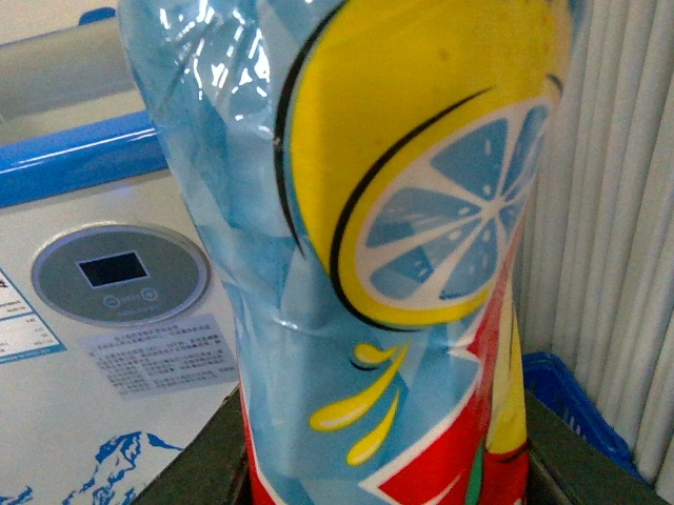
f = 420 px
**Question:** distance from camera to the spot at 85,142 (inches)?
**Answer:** 8.0 inches

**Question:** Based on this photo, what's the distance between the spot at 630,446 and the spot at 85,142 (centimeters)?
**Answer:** 63.3 centimeters

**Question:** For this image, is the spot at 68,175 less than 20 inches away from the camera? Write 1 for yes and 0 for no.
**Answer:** 1

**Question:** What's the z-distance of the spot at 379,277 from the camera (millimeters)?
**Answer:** 57 millimeters

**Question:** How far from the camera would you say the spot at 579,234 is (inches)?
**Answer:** 20.3 inches

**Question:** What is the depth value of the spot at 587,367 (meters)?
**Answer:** 0.568 meters

